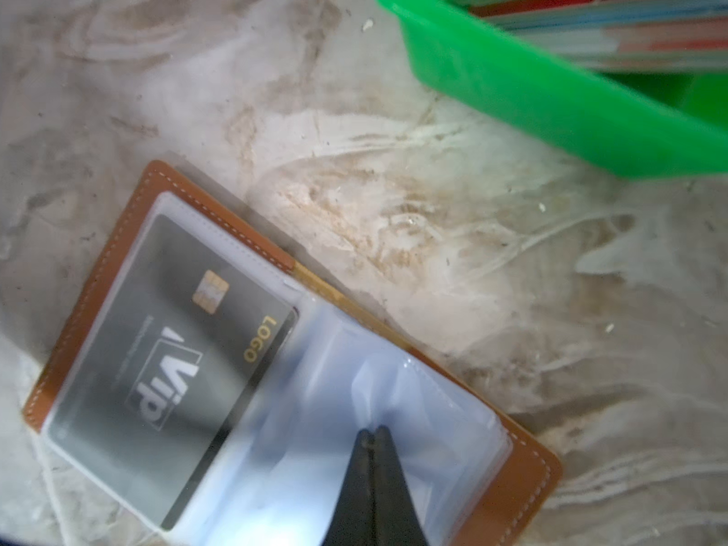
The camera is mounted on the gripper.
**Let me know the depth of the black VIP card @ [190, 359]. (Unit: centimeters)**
Relative to the camera, the black VIP card @ [190, 359] sits at a depth of 9.9 cm.

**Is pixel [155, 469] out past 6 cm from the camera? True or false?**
true

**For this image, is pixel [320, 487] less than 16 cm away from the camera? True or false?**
true

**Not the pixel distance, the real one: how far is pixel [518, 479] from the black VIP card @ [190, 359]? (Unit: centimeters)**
The estimated distance from the black VIP card @ [190, 359] to pixel [518, 479] is 10.7 cm.

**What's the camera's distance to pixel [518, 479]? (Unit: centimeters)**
The range from the camera to pixel [518, 479] is 9.1 cm.

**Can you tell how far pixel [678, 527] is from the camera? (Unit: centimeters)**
Measured from the camera, pixel [678, 527] is 9.2 cm away.

